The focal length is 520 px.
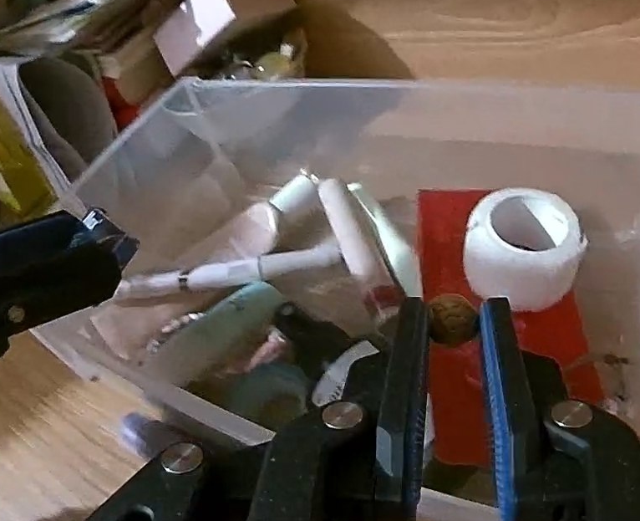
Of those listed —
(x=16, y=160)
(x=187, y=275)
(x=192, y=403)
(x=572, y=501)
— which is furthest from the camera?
(x=16, y=160)

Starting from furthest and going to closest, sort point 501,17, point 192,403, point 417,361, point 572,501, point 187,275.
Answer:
1. point 501,17
2. point 187,275
3. point 192,403
4. point 417,361
5. point 572,501

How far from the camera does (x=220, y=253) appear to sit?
26.1 centimetres

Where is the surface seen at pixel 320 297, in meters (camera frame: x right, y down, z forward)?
(0.000, 0.018, 0.248)

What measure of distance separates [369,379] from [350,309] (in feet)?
0.463

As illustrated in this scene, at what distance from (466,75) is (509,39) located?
0.135ft

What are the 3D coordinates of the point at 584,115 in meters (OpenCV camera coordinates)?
(0.103, -0.056, 0.178)

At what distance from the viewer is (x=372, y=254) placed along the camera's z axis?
8.89 inches

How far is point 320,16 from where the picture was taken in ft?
1.104

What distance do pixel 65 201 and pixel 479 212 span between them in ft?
0.634

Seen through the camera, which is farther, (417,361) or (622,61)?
(622,61)

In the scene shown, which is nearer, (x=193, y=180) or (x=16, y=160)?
(x=193, y=180)

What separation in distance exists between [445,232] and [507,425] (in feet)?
0.431

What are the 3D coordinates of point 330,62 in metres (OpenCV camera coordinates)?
(0.004, -0.144, 0.361)

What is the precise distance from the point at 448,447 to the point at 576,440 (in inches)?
2.57

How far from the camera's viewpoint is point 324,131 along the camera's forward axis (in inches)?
10.05

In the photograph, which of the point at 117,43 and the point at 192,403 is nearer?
the point at 192,403

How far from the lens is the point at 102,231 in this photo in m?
0.165

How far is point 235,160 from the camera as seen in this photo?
0.313 m

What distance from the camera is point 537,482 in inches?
2.57

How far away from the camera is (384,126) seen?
233 mm

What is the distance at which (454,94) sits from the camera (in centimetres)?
20.1

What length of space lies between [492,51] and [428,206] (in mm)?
154
